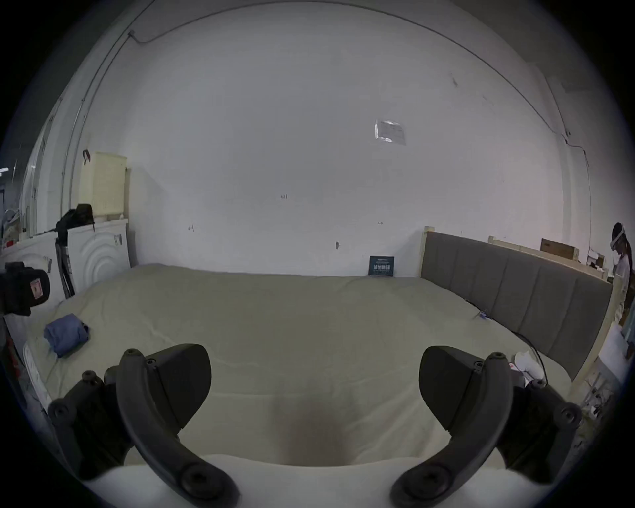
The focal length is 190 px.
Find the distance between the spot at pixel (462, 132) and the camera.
41 inches.
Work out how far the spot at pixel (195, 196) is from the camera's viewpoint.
40 inches.
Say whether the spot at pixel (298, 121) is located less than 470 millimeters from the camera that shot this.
No.
